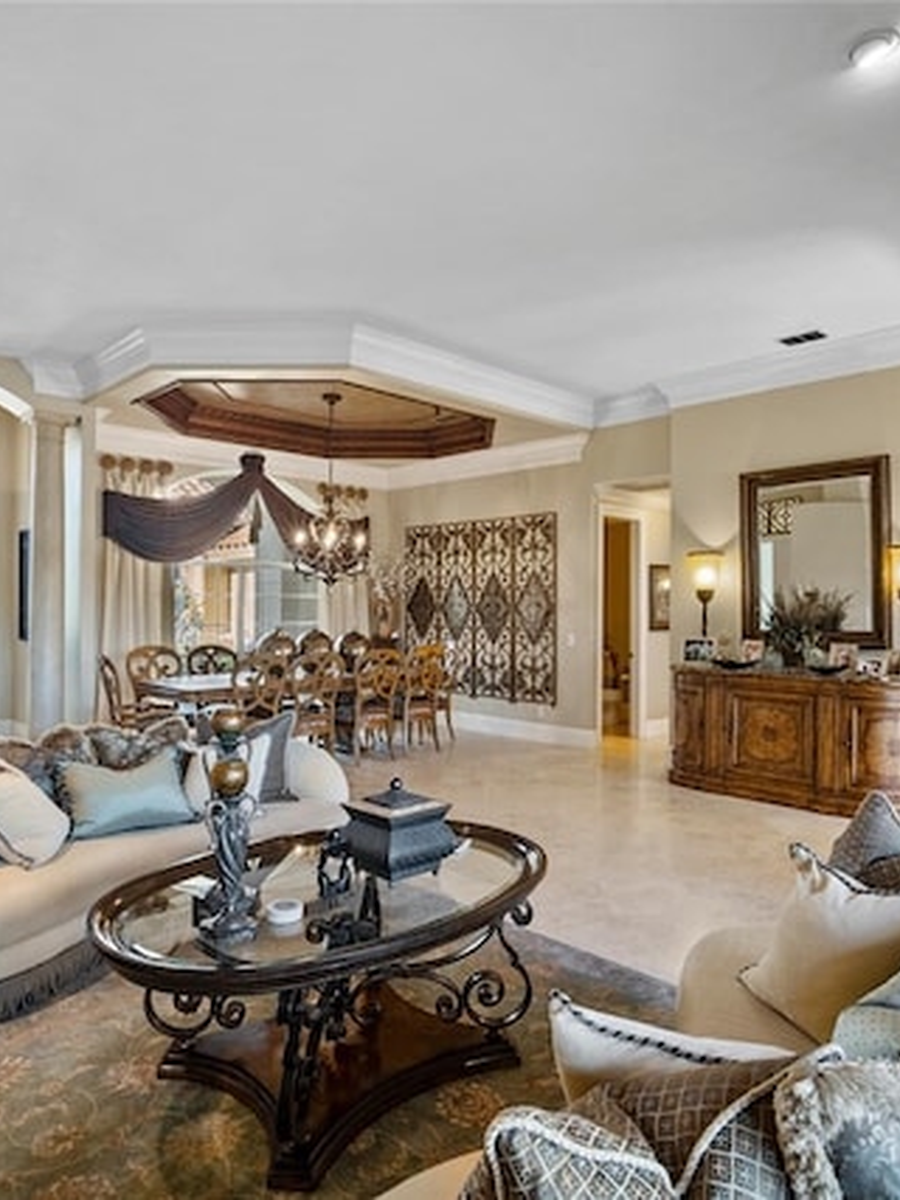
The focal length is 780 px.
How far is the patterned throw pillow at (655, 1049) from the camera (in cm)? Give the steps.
Edges: (549, 995), (794, 1056)
Real size ≈ 35.0 cm
Apparent size = sqrt((794 - 549)^2 + (1056 - 995)^2) = 252 px
Distance = focal length * real size / apparent size = 780 * 35.0 / 252 = 108.3 cm
